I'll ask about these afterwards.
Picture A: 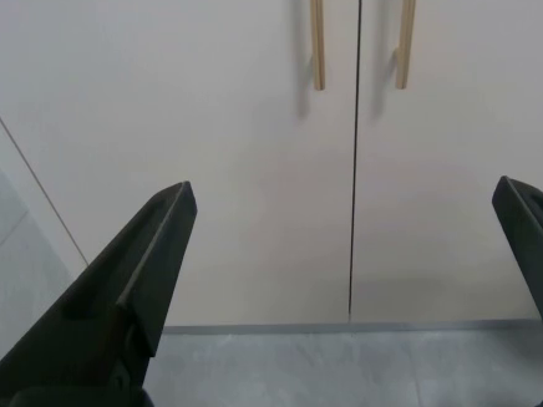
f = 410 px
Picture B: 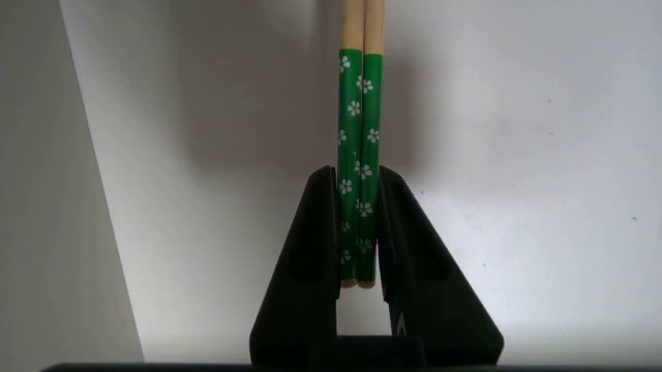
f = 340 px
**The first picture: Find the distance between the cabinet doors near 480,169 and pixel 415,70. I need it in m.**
About 0.176 m apart.

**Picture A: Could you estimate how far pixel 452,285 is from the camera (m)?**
Maybe 0.680 m.

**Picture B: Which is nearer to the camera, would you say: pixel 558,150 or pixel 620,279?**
The nearer one is pixel 558,150.

